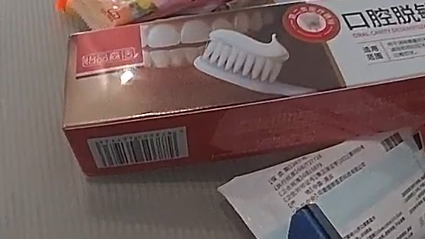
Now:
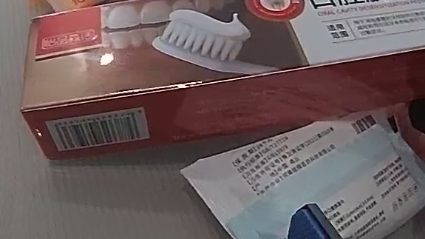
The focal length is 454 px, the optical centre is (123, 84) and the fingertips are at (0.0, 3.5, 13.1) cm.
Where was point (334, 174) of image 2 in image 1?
[366, 192]
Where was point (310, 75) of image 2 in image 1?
[345, 96]
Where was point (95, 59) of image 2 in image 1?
[136, 78]
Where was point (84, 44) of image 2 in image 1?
[125, 62]
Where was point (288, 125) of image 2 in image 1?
[321, 144]
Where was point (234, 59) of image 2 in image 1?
[274, 80]
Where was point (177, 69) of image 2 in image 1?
[219, 89]
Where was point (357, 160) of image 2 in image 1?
[386, 178]
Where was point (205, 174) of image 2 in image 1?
[243, 191]
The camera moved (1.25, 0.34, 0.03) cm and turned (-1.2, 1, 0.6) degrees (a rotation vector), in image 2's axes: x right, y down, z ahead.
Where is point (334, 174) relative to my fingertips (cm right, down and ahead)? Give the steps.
Match in image 1: (366, 192)
Lens distortion: too large to triangulate
Estimated depth ≈ 16.6 cm
Right of the camera ≈ 8.5 cm
Down from the camera ≈ 3.7 cm
Offset = (right, down, depth) - fingertips = (8.5, 3.7, 16.6) - (0.0, 3.5, 13.1) = (8.5, 0.2, 3.5) cm
Between the fingers? no
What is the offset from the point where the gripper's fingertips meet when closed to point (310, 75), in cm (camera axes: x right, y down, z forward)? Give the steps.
Match in image 1: (345, 96)
Lens distortion: too large to triangulate
Estimated depth ≈ 15.9 cm
Right of the camera ≈ 7.0 cm
Down from the camera ≈ -0.3 cm
Offset = (right, down, depth) - fingertips = (7.0, -0.3, 15.9) - (0.0, 3.5, 13.1) = (7.0, -3.8, 2.8) cm
Between the fingers? no
